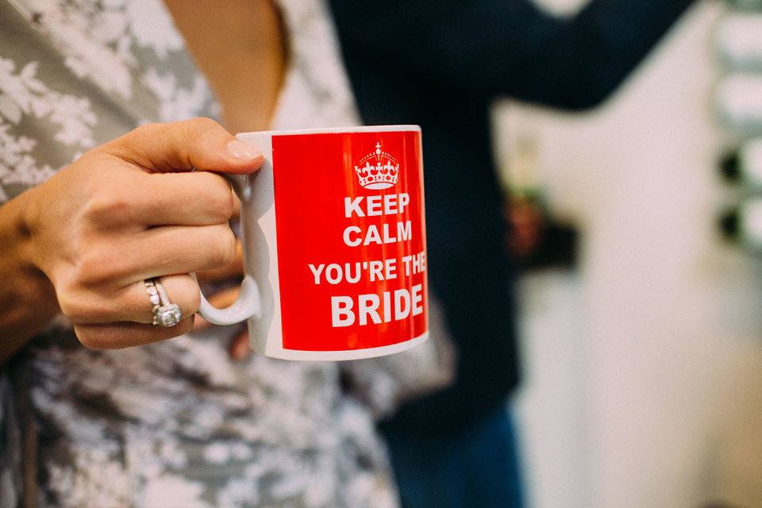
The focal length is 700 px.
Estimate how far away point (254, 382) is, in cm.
39.6
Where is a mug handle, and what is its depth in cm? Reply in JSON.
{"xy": [248, 285], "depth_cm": 31.3}
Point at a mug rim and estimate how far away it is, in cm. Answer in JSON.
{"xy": [337, 130], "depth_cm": 29.1}
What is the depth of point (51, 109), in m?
0.327
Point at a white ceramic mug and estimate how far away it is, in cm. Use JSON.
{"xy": [332, 244], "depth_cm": 29.5}
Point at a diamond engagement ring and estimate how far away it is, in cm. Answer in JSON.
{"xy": [162, 304], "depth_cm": 27.3}
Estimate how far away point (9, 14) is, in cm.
31.8
